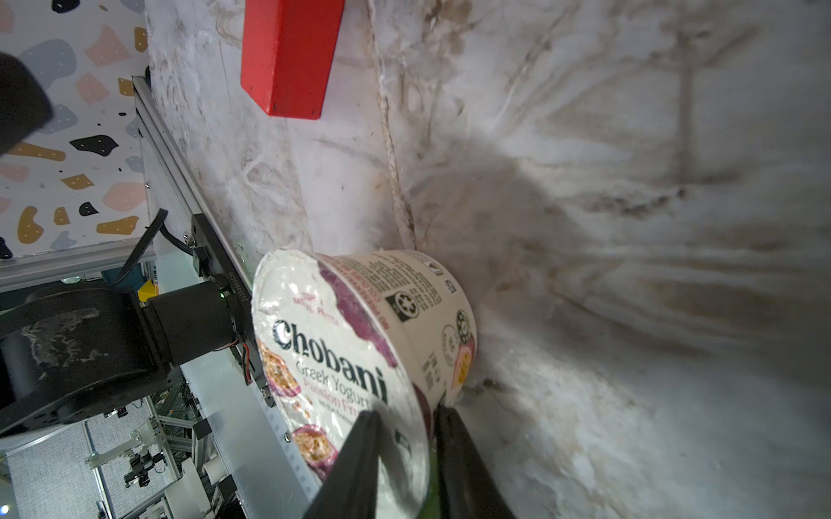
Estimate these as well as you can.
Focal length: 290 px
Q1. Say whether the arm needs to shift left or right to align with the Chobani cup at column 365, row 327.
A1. left

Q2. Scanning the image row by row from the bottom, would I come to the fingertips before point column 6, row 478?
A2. no

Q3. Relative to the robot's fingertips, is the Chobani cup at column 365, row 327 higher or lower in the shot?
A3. higher

